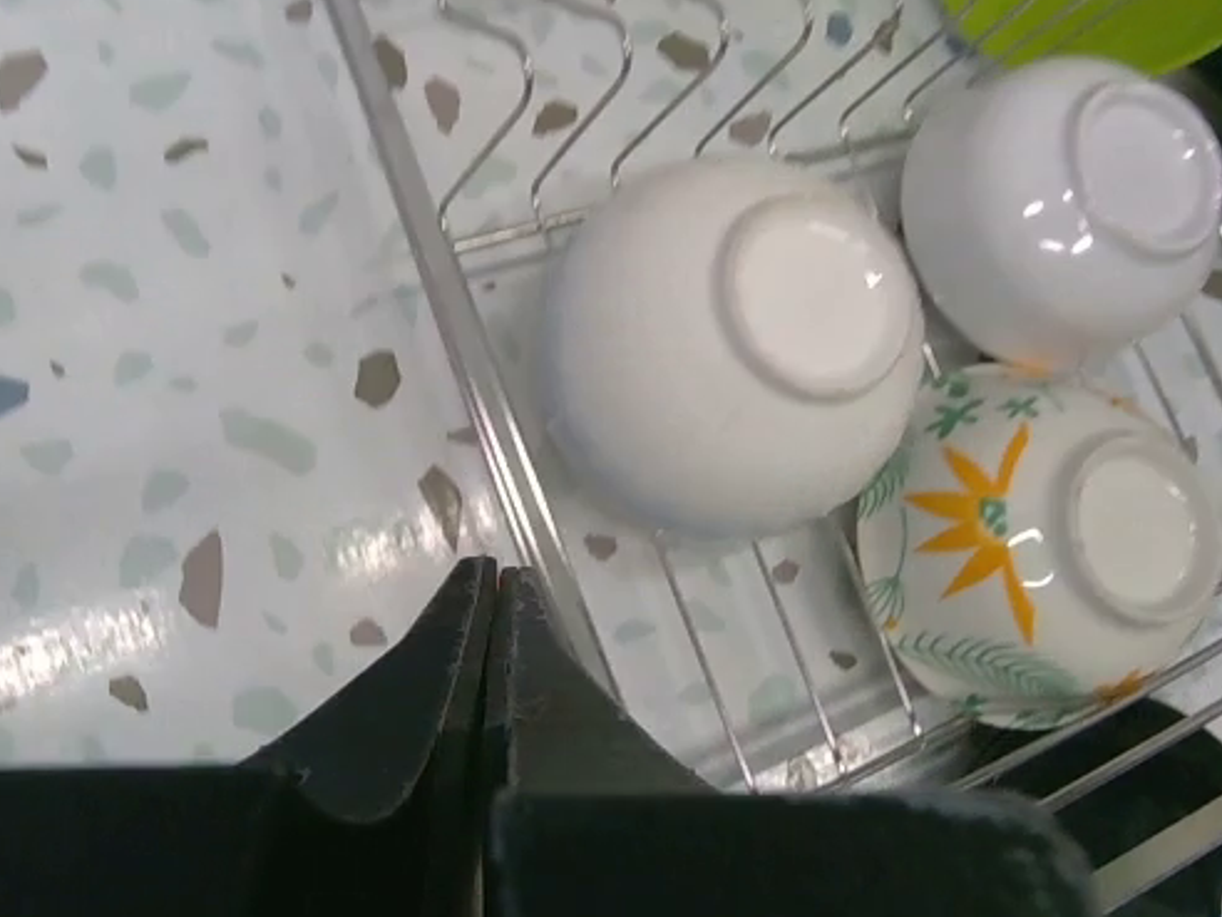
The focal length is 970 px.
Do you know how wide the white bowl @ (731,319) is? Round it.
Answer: 0.10 metres
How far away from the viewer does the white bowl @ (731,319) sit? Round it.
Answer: 0.24 metres
